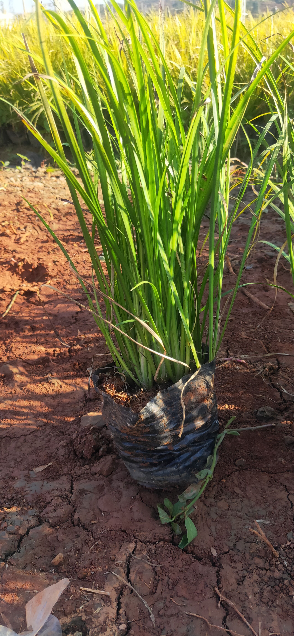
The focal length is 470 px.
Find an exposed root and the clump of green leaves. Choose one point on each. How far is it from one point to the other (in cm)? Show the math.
Exposed root: pixel (136, 593), depth ≈ 53.4 cm
Clump of green leaves: pixel (193, 495), depth ≈ 58.9 cm
Gap across the image ≈ 11.5 cm
Depth gap = 58.9 − 53.4 = 5.5 cm
Distance = √(gap across the image² + depth gap²) = √(11.5² + 5.5²) = 12.7 cm
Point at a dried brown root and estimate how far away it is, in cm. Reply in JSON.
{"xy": [264, 539], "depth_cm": 54.6}
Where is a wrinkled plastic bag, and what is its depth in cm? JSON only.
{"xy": [163, 430], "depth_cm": 56.7}
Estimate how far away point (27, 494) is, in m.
0.665
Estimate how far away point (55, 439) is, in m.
0.753
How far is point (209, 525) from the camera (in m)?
0.588
